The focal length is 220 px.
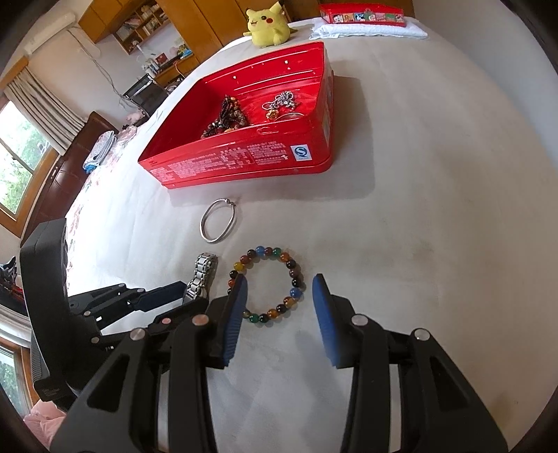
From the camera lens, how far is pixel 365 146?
19.8cm

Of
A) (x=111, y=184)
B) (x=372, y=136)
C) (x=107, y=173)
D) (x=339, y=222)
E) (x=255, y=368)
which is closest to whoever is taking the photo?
(x=255, y=368)

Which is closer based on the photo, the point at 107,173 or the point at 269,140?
the point at 269,140

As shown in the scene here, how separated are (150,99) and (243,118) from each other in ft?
7.937

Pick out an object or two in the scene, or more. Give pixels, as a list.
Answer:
- silver chain [283,101]
- beaded bracelet [266,286]

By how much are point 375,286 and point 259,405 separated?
0.130m

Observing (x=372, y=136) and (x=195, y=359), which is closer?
(x=195, y=359)

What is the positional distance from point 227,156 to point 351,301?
175 mm

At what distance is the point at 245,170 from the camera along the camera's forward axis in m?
0.220

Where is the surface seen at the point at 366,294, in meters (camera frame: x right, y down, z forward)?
(0.062, 0.047, 0.141)

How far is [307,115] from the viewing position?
14.7cm

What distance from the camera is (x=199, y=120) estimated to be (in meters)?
0.339

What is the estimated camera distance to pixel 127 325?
0.206 m

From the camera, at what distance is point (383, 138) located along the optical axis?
0.195 metres

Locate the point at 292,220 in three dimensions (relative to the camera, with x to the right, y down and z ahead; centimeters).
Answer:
(1.1, -0.8, 19.0)

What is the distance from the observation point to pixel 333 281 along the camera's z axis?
154 mm

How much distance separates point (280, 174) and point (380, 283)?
0.466 feet

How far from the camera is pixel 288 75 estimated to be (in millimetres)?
302
